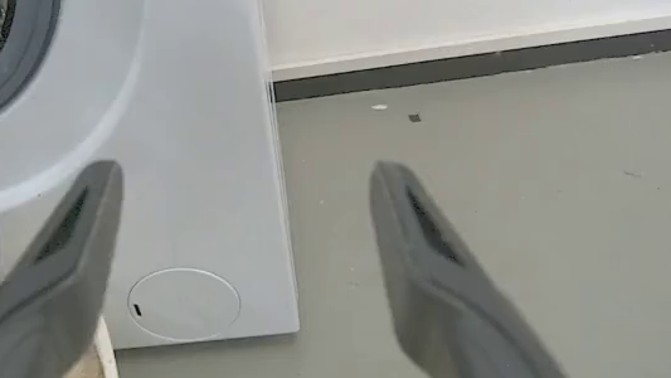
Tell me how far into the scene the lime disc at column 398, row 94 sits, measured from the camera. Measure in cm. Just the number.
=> not found
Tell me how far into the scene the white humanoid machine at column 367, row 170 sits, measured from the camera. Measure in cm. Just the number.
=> not visible
In three-dimensional space, how far apart are the surface at column 426, row 39 and the surface at column 282, row 66, in cm? Just the number.
=> 24.7
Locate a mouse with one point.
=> no mouse in view
